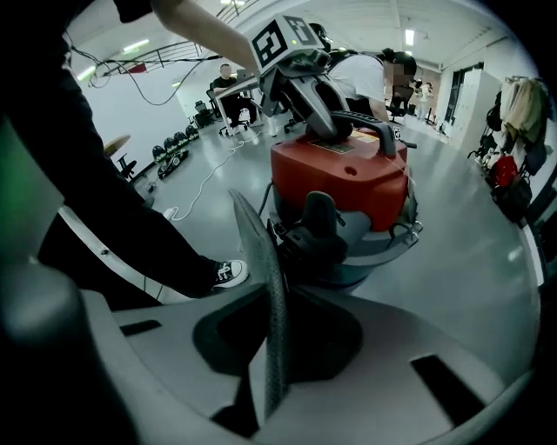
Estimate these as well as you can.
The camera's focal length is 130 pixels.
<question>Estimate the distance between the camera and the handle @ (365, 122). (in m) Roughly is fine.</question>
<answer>0.12</answer>
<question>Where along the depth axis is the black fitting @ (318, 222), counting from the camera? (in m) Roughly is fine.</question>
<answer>0.12</answer>
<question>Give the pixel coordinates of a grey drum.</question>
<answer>(383, 253)</answer>
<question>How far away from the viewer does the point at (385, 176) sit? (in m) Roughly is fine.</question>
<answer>0.11</answer>
